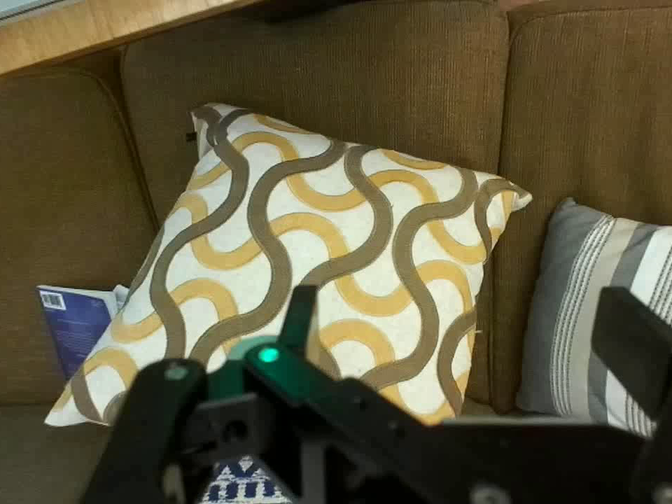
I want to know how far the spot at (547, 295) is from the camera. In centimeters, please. 68.9 centimeters.
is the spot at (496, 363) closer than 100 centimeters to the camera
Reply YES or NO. YES.
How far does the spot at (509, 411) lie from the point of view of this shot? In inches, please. 32.7 inches.
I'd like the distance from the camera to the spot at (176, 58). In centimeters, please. 71.6 centimeters.
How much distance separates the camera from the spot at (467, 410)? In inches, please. 32.9 inches.
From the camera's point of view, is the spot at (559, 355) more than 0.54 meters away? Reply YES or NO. YES.
